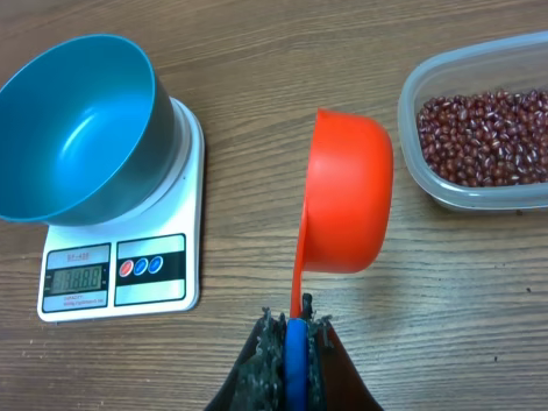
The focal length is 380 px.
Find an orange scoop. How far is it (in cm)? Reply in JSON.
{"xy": [350, 160], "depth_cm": 12.3}
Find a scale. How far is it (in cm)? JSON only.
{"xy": [120, 264], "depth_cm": 32.5}
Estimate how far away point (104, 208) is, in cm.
27.7
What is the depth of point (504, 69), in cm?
27.3
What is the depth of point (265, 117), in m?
0.375
